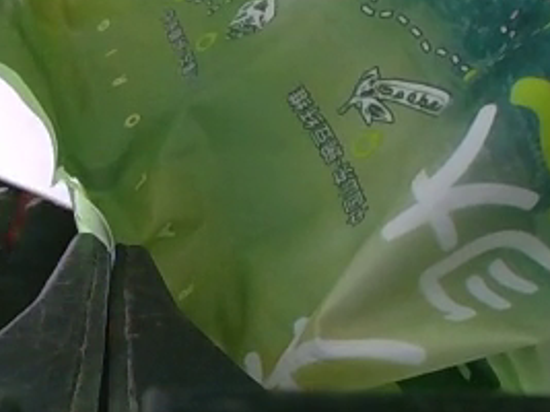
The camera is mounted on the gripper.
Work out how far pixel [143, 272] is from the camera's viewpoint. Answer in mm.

116 millimeters

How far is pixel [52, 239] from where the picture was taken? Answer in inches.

11.2 inches

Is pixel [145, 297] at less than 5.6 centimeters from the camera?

no

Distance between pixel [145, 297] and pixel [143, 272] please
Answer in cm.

1.1 centimeters

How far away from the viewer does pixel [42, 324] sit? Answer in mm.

93 millimeters

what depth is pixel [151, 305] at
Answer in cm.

10.2 centimeters

